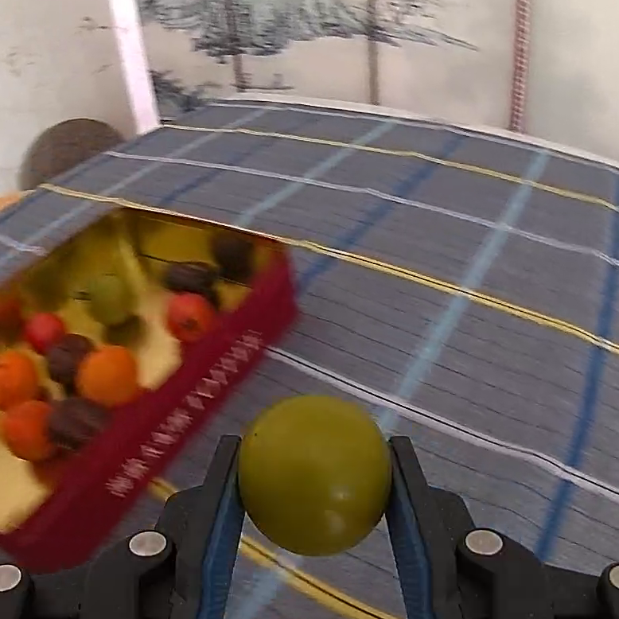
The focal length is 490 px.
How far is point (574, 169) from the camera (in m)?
0.480
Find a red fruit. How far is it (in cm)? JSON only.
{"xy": [44, 328], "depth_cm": 29.4}
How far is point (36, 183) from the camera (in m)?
1.456
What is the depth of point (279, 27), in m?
1.224
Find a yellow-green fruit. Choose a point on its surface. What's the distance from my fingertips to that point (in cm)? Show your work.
Where the fingertips would meet: pixel (317, 462), depth: about 12.9 cm
Yellow-green fruit: pixel (314, 465), depth: about 9.5 cm
Forward = object depth - fingertip depth = 9.5 - 12.9 = -3.4 cm
Right of the fingertips: about -0.1 cm
Down from the fingertips: about -0.9 cm
Straight-line distance = sqrt(forward^2 + right^2 + down^2) = sqrt((-3.4)^2 + (-0.1)^2 + (-0.9)^2) = 3.5 cm
